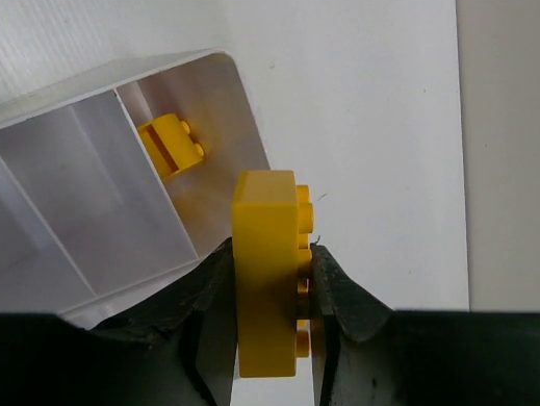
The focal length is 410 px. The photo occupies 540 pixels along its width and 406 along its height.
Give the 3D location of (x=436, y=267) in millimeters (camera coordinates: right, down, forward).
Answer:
(253, 97, 605)

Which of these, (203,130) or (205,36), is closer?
(203,130)

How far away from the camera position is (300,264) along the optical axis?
0.417 feet

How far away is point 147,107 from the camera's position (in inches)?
11.49

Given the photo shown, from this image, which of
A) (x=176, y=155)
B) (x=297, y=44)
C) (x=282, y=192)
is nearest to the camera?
(x=282, y=192)

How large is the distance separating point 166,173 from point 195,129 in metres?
0.033

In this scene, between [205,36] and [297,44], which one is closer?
[205,36]

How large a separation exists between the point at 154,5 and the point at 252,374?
250 millimetres

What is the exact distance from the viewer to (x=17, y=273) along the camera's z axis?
10.17 inches

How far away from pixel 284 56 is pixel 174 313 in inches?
12.25

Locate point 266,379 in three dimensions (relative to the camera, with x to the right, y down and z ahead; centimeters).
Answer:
(-0.3, 19.1, 44.0)

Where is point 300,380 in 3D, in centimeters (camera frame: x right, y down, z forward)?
(3.6, 20.7, 47.4)

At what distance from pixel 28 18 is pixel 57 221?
0.124 metres

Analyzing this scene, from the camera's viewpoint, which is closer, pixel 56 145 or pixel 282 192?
pixel 282 192

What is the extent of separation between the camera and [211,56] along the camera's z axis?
0.180 metres

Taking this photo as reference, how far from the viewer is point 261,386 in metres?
0.438

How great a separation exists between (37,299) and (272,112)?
22.7 cm

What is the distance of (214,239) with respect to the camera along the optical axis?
22.3 cm

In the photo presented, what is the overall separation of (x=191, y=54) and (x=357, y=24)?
0.270 m

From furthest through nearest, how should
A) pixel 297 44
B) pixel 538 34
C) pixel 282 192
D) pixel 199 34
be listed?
pixel 538 34 > pixel 297 44 > pixel 199 34 > pixel 282 192

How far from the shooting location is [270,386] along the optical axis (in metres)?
0.446

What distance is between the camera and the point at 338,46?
38.5 centimetres

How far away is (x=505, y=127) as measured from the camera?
50.4cm
